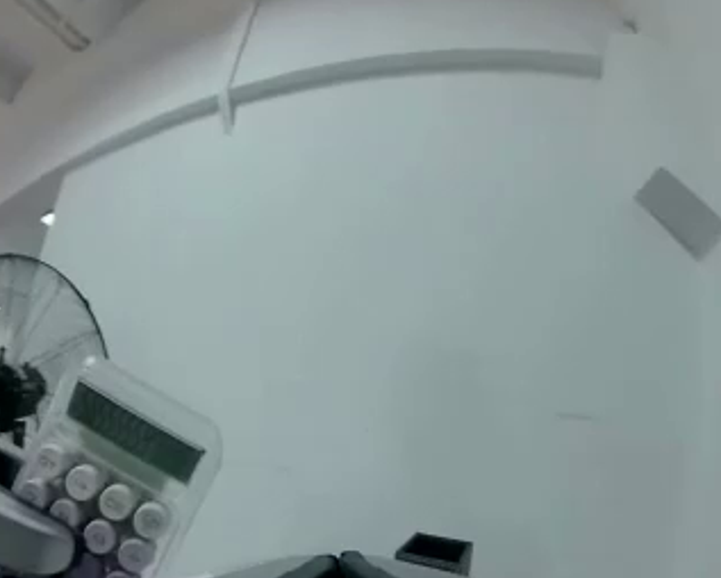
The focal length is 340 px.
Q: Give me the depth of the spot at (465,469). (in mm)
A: It's roughly 720 millimeters from the lens.
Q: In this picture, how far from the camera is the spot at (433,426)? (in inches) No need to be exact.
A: 30 inches or so.
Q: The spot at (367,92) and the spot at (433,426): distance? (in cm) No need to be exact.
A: approx 115 centimeters
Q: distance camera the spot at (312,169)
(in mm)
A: I'd estimate 1144 millimeters.
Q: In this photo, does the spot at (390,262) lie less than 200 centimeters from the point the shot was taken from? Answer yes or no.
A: yes
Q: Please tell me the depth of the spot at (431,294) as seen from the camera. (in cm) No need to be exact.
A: The camera is 90 centimeters from the spot at (431,294).
